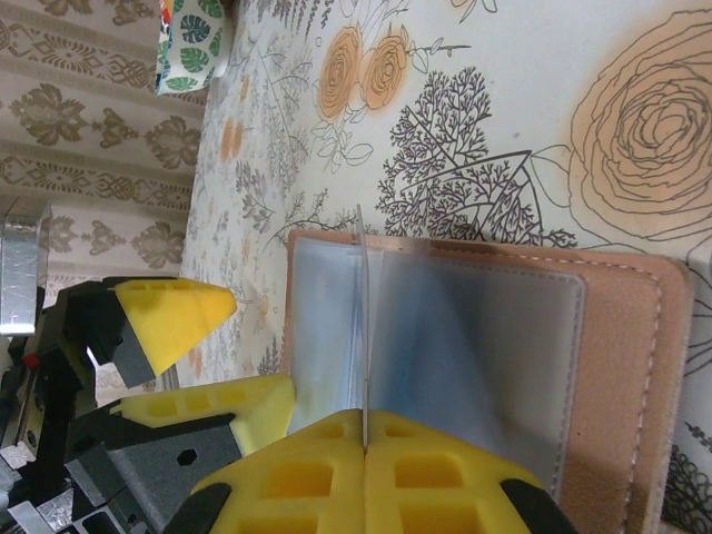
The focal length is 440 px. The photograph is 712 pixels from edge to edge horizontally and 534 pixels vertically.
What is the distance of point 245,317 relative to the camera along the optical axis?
0.28 metres

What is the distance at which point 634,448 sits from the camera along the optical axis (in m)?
0.07

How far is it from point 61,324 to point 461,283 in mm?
181

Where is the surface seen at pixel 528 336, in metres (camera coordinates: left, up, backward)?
(-0.034, -0.014, -0.086)

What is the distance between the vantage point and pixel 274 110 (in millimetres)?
266

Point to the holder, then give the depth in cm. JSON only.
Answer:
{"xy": [623, 367], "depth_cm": 7.1}

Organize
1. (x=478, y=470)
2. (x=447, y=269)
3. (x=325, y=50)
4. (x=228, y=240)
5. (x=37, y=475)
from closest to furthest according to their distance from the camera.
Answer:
(x=478, y=470) < (x=447, y=269) < (x=37, y=475) < (x=325, y=50) < (x=228, y=240)

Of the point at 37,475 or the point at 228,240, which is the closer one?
the point at 37,475

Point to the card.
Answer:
[366, 334]

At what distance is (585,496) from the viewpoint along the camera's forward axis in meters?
0.07

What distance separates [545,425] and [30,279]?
15.5 cm

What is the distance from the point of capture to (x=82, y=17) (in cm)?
48.1

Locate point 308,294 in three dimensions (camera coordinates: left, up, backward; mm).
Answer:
(20, -11, -172)

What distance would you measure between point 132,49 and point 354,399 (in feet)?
1.80

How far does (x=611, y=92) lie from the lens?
83 millimetres

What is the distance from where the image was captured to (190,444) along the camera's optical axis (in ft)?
0.45

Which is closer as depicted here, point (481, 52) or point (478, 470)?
point (478, 470)

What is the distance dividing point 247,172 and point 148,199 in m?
0.34

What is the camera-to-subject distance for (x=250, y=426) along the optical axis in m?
0.15
